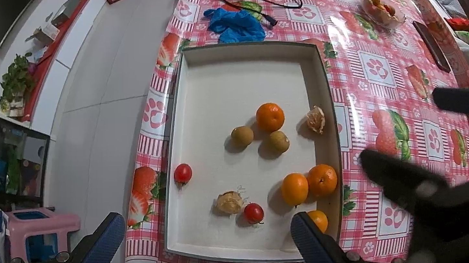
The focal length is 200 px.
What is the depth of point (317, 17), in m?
0.266
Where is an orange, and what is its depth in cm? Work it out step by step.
Position in the image: (270, 116)
Edge pixels: (265, 103), (274, 131)
Apparent size = sqrt((274 - 265)^2 + (131 - 103)^2) = 29 px
True size: about 3.5 cm
Distance = focal length * true size / apparent size = 200 * 3.5 / 29 = 24.1 cm
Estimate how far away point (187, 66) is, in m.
0.293
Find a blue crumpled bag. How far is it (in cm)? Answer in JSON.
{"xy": [233, 24], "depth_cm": 28.6}
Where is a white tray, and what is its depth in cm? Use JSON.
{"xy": [238, 247], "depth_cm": 22.8}
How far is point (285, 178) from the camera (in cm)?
21.2
